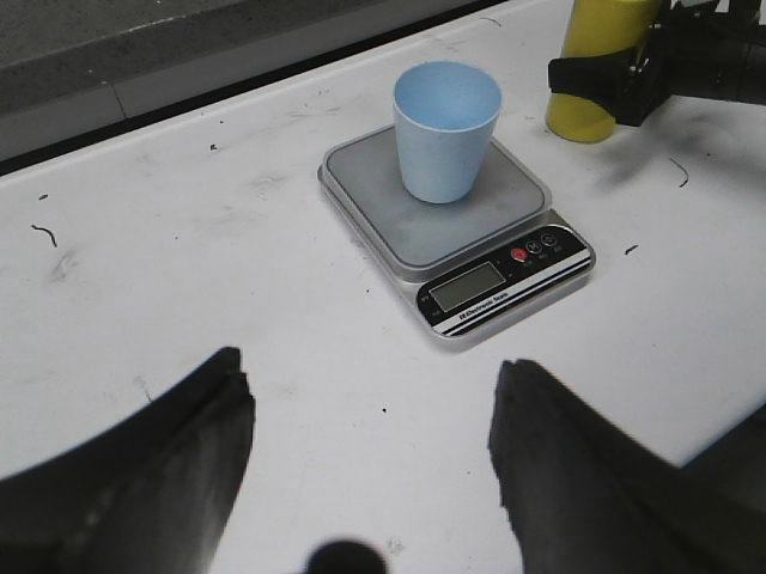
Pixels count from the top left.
Is the cup too wide for a parallel gripper with a 4 centimetres stroke? Return JSON.

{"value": true}

is the cup down or up from the scale near (480,262) in the frame
Return JSON.

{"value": "up"}

